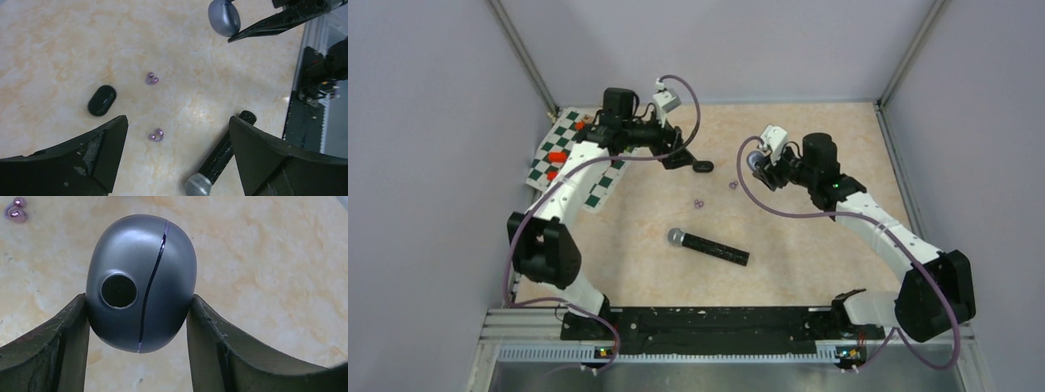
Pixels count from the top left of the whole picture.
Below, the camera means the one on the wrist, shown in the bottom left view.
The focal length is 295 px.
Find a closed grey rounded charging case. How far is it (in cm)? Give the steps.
Pixel: (142, 283)
Opposite edges: (124, 350), (157, 216)
Span in pixels = √((157 − 124)² + (350 − 216)²) = 138 px
Physical span ≈ 6.0 cm
Depth = focal length × physical span / span in pixels = 295 × 6.0 / 138 = 12.8 cm
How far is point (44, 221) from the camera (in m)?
0.339
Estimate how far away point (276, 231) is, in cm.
41.0
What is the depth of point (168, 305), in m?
0.124
